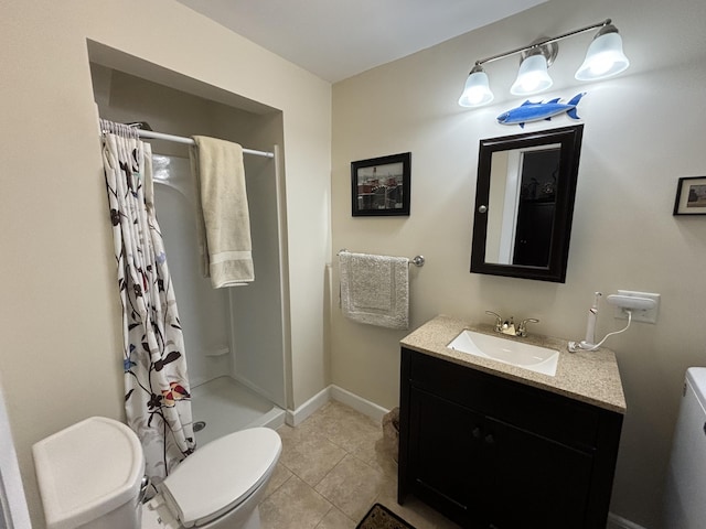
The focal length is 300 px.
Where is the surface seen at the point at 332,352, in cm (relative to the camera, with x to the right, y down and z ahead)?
(-16, 68, 229)

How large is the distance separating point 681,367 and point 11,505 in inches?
73.6

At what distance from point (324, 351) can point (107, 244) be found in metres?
1.51

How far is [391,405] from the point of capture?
2018 millimetres

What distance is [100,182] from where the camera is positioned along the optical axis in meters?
1.12

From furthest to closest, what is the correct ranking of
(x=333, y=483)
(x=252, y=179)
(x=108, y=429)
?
(x=252, y=179), (x=333, y=483), (x=108, y=429)

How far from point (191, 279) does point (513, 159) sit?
7.44ft

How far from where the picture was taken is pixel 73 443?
0.94 metres

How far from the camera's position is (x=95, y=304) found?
1.13 meters

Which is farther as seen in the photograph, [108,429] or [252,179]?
[252,179]

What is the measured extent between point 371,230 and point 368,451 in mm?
1373

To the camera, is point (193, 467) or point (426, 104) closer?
point (193, 467)

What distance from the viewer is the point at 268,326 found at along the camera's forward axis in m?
2.10

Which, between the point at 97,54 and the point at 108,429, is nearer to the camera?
the point at 108,429

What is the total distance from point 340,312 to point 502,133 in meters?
1.48

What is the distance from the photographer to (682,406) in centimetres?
110

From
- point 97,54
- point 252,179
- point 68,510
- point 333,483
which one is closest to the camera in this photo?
point 68,510

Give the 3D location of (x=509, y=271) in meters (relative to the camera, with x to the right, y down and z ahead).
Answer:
(0.76, 0.03, 1.44)

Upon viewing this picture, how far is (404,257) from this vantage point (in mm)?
1822

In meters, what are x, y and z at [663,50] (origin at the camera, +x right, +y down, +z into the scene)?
(1.14, -0.79, 1.09)

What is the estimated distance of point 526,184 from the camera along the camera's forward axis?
1.35m

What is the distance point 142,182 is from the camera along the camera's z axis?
1.24m

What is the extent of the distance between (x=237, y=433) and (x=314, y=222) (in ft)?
4.21
